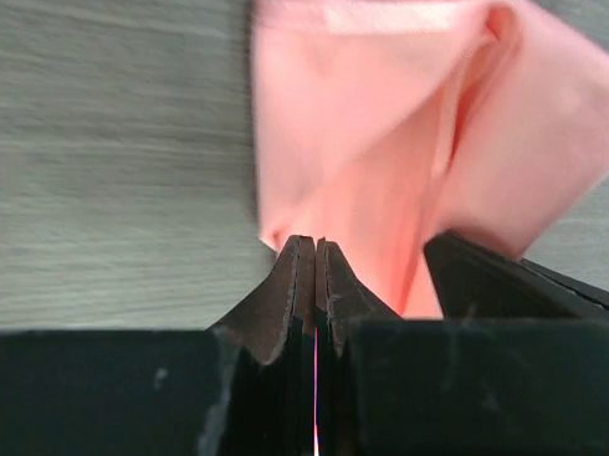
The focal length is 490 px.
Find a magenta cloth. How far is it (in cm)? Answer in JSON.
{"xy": [426, 102], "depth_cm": 17.1}
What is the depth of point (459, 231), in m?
0.18
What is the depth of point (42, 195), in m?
0.14
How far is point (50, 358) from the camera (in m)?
0.03
